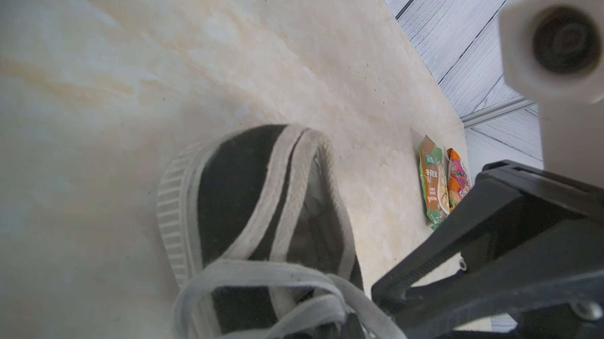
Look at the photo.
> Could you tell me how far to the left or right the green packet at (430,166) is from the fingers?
16.9 cm right
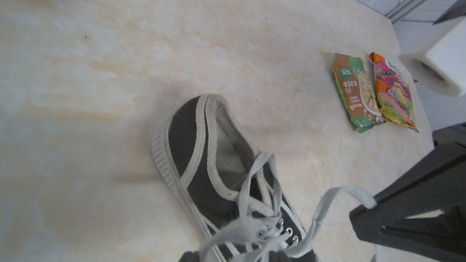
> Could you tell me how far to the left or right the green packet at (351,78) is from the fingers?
23.6 cm right
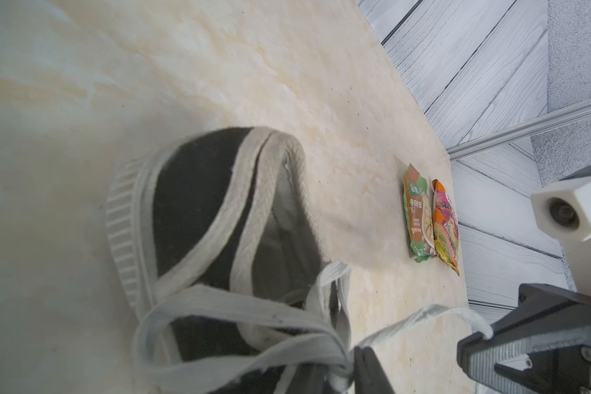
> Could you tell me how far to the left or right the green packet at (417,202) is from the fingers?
14.1 cm right
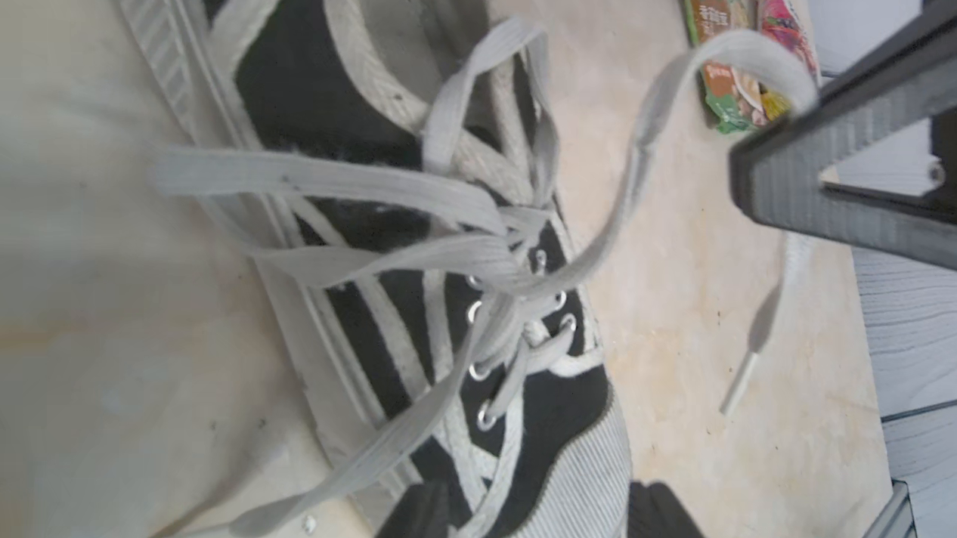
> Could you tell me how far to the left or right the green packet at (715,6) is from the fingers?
15.1 cm right
